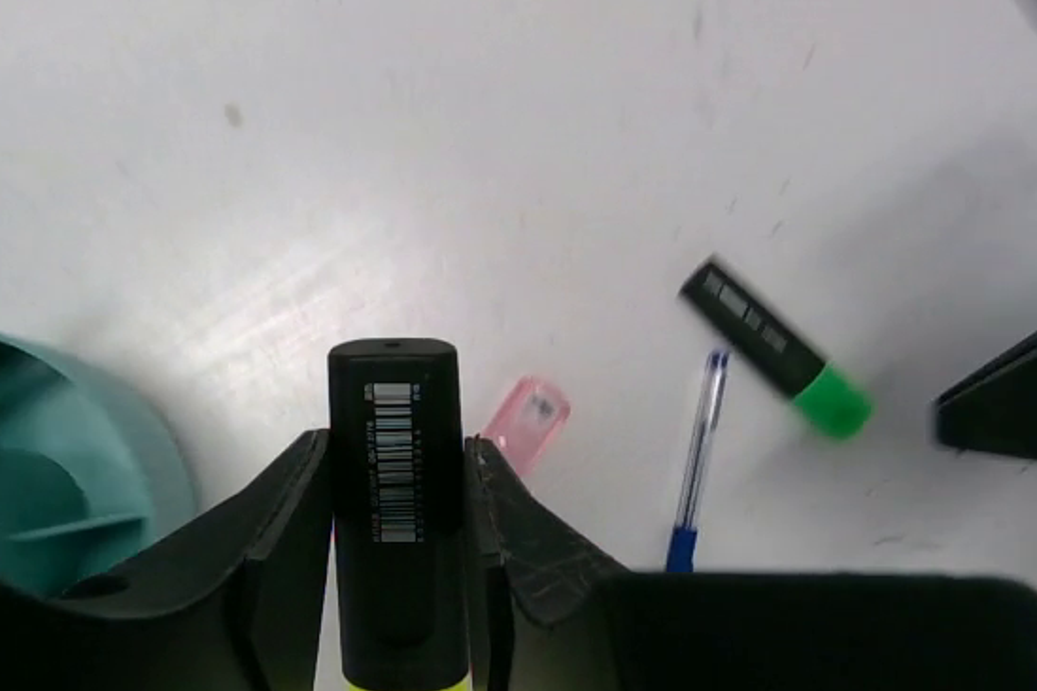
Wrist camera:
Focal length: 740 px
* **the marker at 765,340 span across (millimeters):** 24
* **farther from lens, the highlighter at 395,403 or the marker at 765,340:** marker
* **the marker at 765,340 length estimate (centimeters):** 11
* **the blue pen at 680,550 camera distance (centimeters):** 34
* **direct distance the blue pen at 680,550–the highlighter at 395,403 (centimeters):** 25
